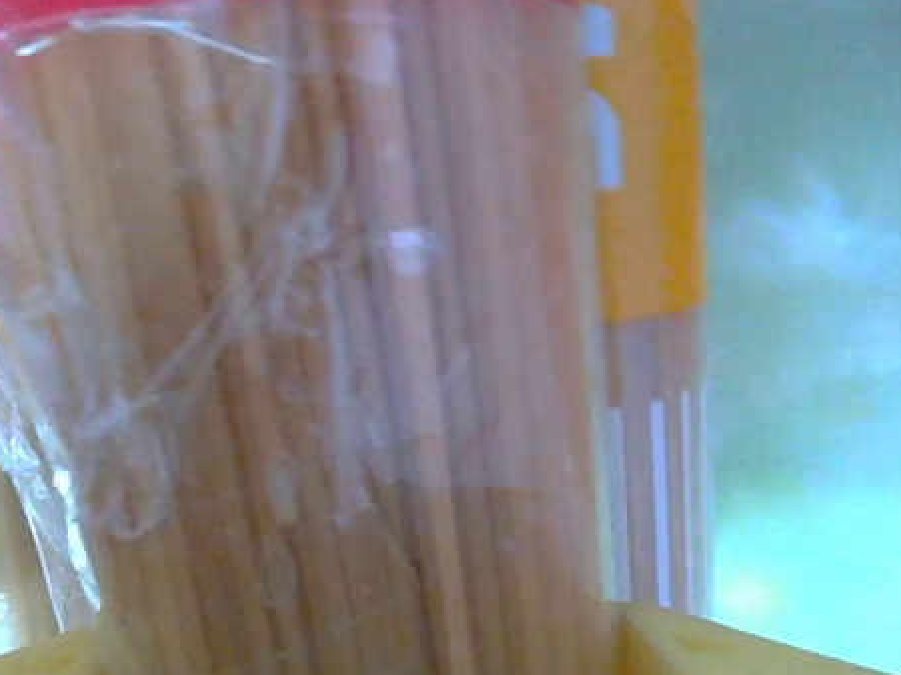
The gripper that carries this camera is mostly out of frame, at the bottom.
For the TCP to aim directly at the long red spaghetti bag at (238,128), the required in-plane correction is 12 millimeters left and 61 millimeters up.
